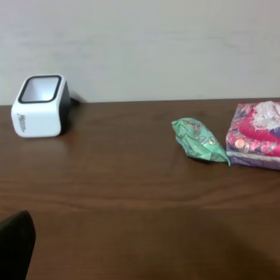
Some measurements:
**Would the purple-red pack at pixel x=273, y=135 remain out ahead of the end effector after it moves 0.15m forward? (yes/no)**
Yes

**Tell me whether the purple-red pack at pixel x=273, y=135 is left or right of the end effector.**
Right

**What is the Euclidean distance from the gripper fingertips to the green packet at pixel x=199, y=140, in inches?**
12.1in

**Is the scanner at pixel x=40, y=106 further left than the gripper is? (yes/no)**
Yes

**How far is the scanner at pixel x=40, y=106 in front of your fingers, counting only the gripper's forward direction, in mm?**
359mm

